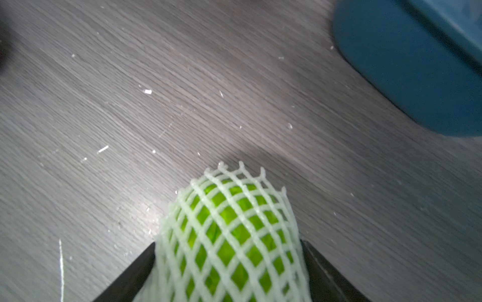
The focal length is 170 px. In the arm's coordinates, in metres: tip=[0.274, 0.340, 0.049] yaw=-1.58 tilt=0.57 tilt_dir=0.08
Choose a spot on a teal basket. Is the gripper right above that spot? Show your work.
Teal basket: at (410, 44)
Where the gripper would land: (236, 228)
Error right in the picture ≈ 0.093 m
Error up in the picture ≈ 0.102 m
Picture right, in the arm's axes = (cos(yaw), sin(yaw)) = (cos(-1.58), sin(-1.58)) = (-0.009, -1.000)
Picture up, in the arm's axes = (-sin(yaw), cos(yaw)) = (1.000, -0.009)
Move = error right * picture right + error up * picture up = 0.093 * (-0.009, -1.000) + 0.102 * (1.000, -0.009) = (0.101, -0.094) m
Target = tip + move = (0.274, 0.340) + (0.101, -0.094) = (0.375, 0.246) m
Length of the move = sqrt(0.101^2 + (-0.094)^2) = 0.138 m
Lined up (within 0.02 m)? 0.138 >= 0.02, so no
